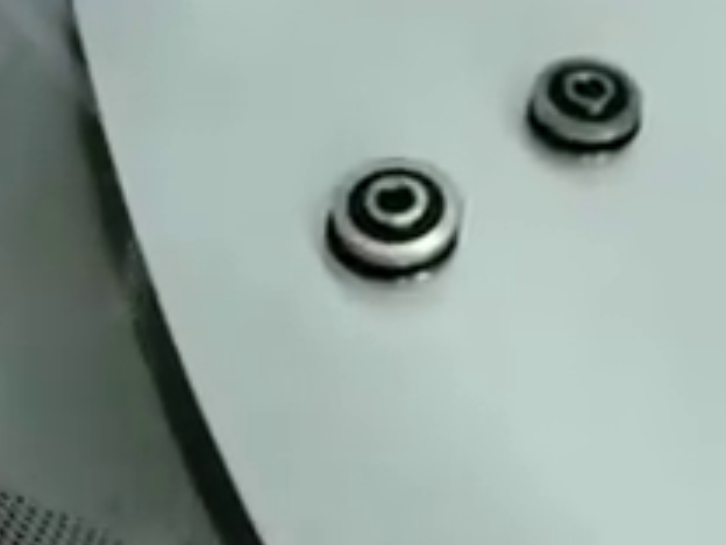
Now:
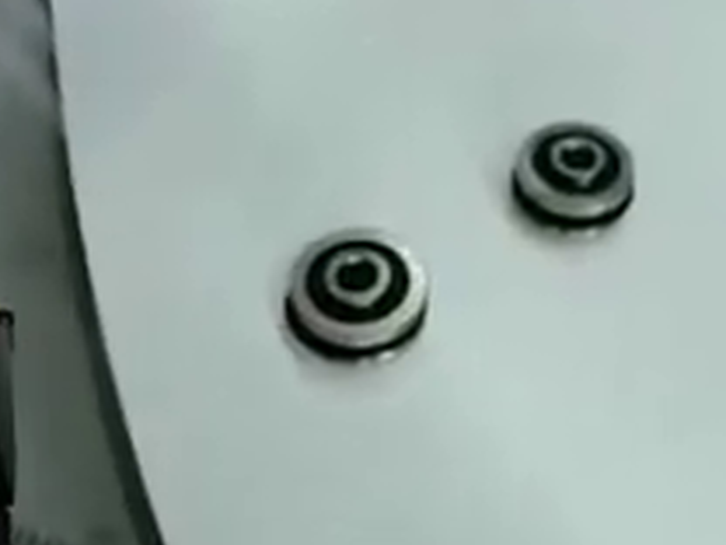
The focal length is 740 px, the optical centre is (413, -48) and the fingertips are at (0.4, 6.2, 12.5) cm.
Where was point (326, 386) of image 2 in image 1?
[369, 305]
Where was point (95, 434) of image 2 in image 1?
[142, 368]
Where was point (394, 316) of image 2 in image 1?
[431, 237]
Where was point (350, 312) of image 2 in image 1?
[391, 233]
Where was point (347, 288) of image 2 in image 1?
[387, 211]
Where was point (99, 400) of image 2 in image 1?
[137, 332]
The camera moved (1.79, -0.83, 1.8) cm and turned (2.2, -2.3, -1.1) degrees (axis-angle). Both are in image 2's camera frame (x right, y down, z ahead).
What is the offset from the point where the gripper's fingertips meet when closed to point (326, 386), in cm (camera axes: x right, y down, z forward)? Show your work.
Match in image 1: (369, 305)
Lens distortion: too large to triangulate
Depth ≈ 18.9 cm
Right of the camera ≈ -2.5 cm
Down from the camera ≈ 12.7 cm
Offset = (right, down, depth) - fingertips = (-2.5, 12.7, 18.9) - (0.4, 6.2, 12.5) = (-2.9, 6.5, 6.4) cm
Would closing now pinch that exact spot? no
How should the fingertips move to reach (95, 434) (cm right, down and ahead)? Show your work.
Match in image 1: (142, 368)
Lens distortion: too large to triangulate
Depth ≈ 17.6 cm
Right of the camera ≈ -9.7 cm
Down from the camera ≈ 14.8 cm
Offset = (right, down, depth) - fingertips = (-9.7, 14.8, 17.6) - (0.4, 6.2, 12.5) = (-10.1, 8.6, 5.1) cm
Would closing now pinch that exact spot? no
